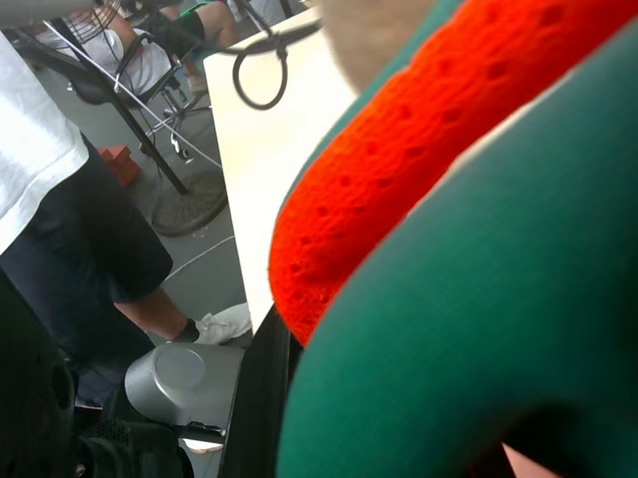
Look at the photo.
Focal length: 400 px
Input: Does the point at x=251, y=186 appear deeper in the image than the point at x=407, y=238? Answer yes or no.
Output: yes
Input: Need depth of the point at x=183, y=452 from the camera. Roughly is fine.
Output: approx. 0.37 m
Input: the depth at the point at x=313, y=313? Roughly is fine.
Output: approx. 0.07 m
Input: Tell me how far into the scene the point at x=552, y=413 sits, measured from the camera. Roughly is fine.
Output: approx. 0.06 m
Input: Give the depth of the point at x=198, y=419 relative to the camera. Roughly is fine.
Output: approx. 0.38 m
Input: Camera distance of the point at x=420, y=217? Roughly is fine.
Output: approx. 0.05 m
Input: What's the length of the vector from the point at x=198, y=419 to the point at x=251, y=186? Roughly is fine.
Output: approx. 0.24 m
